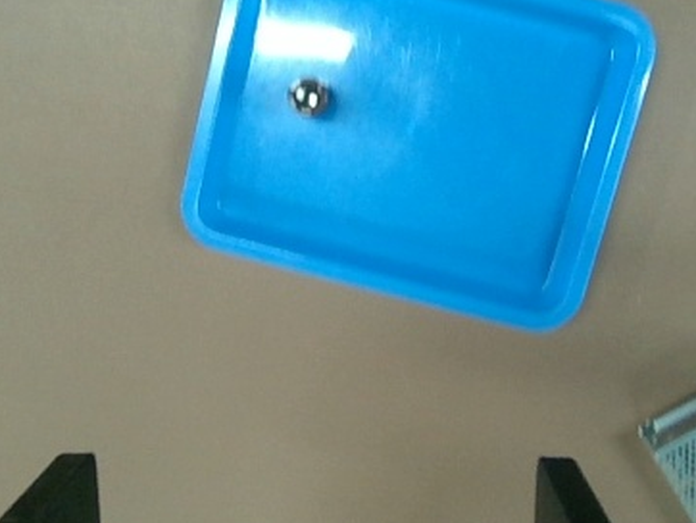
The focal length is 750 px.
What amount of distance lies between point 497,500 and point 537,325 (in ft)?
0.567

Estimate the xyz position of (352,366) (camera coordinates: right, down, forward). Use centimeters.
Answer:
(0.4, 9.0, 65.2)

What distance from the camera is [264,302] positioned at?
2.117 feet

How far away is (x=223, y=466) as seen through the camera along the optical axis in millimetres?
678

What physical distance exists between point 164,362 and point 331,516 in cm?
20.3

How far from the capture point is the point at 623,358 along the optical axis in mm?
635

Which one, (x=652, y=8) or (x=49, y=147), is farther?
(x=49, y=147)

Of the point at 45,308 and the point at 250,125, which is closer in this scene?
the point at 250,125

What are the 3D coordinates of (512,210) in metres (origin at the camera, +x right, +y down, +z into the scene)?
(0.136, -0.043, 0.615)

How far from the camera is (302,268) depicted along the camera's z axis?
610mm

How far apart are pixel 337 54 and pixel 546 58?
6.67 inches

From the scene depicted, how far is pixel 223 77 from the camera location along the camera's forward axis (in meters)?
0.591

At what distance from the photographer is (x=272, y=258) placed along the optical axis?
0.610m

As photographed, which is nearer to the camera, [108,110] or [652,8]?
[652,8]

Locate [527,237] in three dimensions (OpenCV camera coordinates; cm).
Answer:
(15.0, -2.0, 61.8)

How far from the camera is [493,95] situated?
59.8 cm

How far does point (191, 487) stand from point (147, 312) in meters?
0.165

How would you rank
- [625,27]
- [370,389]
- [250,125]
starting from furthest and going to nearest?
[370,389] > [250,125] > [625,27]

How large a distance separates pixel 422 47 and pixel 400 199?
0.125 m

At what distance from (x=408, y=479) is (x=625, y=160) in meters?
0.333

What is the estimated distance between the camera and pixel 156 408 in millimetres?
671

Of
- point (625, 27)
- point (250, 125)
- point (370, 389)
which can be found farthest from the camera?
point (370, 389)

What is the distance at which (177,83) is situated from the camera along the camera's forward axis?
2.012 feet
